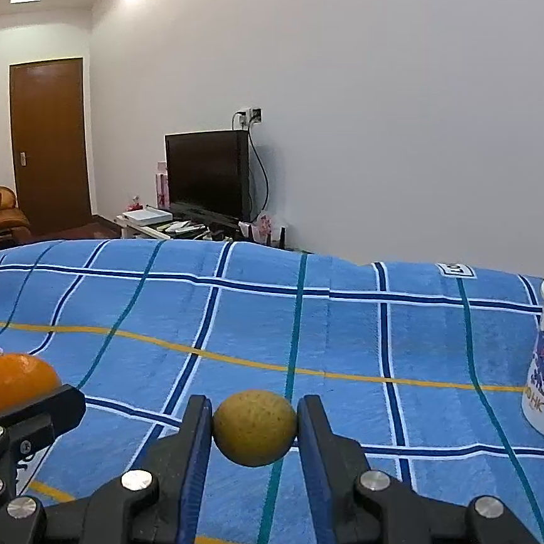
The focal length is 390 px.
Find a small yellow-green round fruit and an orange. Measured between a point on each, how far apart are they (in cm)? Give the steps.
Small yellow-green round fruit: at (255, 423), depth ≈ 11.2 cm
Orange: at (11, 380), depth ≈ 13.0 cm
Gap across the image ≈ 9.6 cm
Depth gap = 13.0 - 11.2 = 1.8 cm
Distance = √(gap across the image² + depth gap²) = √(9.6² + 1.8²) = 9.8 cm
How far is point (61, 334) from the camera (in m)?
0.340
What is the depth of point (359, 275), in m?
0.342
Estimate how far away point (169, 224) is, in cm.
215.5
